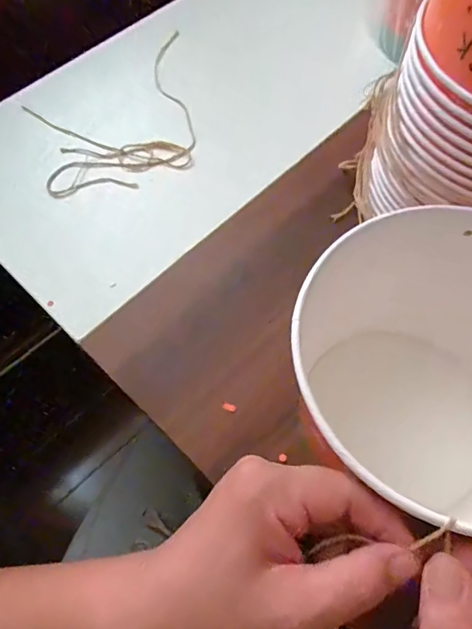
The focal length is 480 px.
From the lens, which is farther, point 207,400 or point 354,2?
point 354,2

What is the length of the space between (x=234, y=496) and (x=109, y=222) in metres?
0.302

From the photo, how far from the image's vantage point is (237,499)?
0.642 feet

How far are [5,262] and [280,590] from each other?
357 mm

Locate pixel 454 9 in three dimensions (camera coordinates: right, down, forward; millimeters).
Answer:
(120, -168, 262)

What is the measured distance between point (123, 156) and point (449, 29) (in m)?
0.307

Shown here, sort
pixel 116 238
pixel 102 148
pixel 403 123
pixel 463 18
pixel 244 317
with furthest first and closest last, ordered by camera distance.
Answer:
1. pixel 102 148
2. pixel 116 238
3. pixel 244 317
4. pixel 403 123
5. pixel 463 18

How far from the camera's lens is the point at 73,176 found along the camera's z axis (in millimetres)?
458

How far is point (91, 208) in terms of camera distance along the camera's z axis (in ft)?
1.438

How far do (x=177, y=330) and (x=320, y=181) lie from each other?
7.50 inches

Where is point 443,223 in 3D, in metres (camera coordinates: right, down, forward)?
(0.120, -0.053, 0.274)

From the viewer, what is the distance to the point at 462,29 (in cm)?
26.1

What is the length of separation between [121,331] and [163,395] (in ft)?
0.215

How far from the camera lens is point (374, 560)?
0.620ft

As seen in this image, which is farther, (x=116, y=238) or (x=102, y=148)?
(x=102, y=148)

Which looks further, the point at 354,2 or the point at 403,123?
the point at 354,2

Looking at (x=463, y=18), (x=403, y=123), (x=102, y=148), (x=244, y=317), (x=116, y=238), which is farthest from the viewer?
(x=102, y=148)

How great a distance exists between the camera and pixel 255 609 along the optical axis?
175mm

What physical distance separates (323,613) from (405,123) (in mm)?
294

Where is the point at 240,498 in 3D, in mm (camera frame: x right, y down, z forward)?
(2, 76, 195)

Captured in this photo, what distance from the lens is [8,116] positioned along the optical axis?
0.509m

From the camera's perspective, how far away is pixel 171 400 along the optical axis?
1.159 ft

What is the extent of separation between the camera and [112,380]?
359mm
